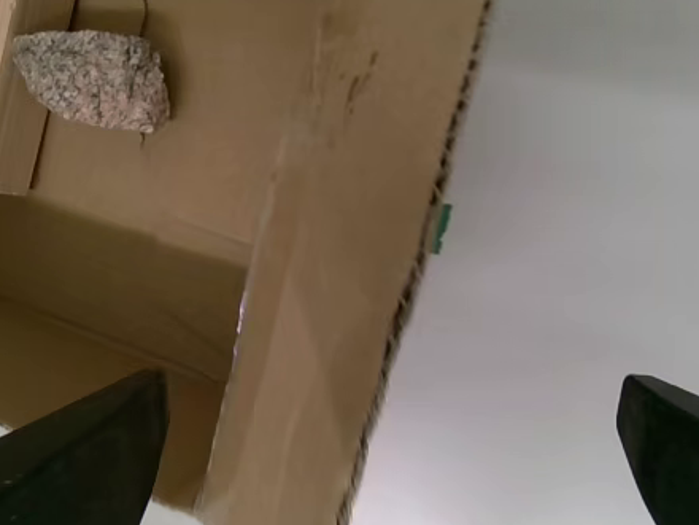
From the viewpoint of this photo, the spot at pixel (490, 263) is 26.5 cm away.
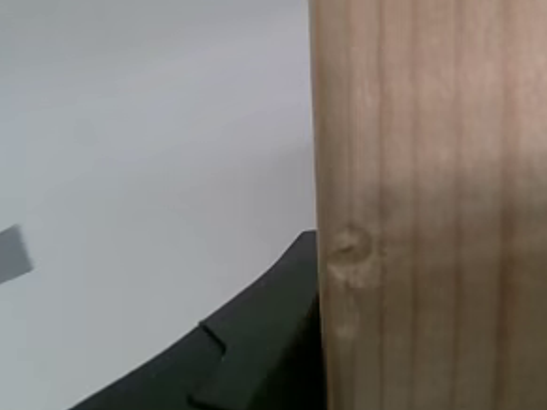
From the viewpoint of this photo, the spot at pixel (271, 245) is 38.2 cm away.
